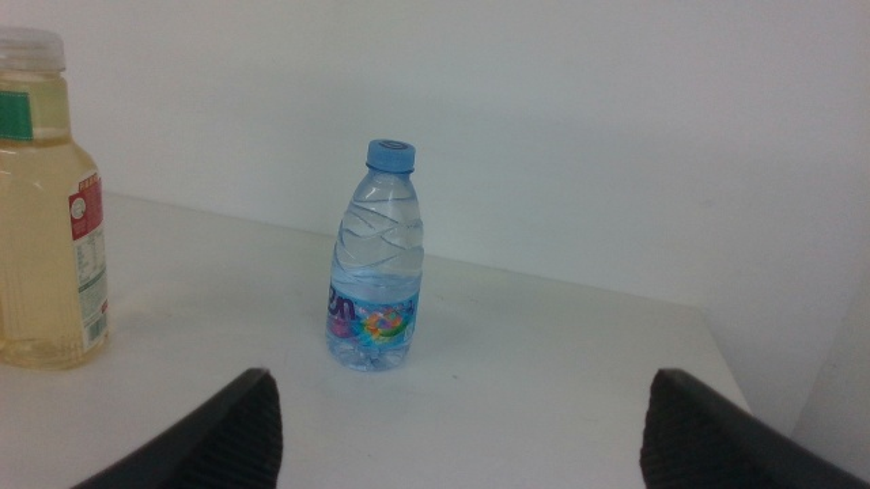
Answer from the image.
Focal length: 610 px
[request] Is the blue cap near (390,154) on the gripper's line, within 5 cm?
[reply] Yes.
[request] TCP to the green label near (16,127), side/vertical/depth components (cm)? Digits only. Count left and up and forward as positive.
[reply] [24.0, 1.4, 24.3]
[request] What is the projected distance from the fingertips to the blue cap near (390,154) along the approach direction (cm)? Digits only.
[reply] 30.3
[request] Does the yellow-liquid bottle near (52,251) appear on the left or right relative to the tool tip?
[reply] left
[request] The yellow-liquid bottle near (52,251): how far in front of the fingers, along the direction the hand points (cm)? Digits only.
[reply] 24.6
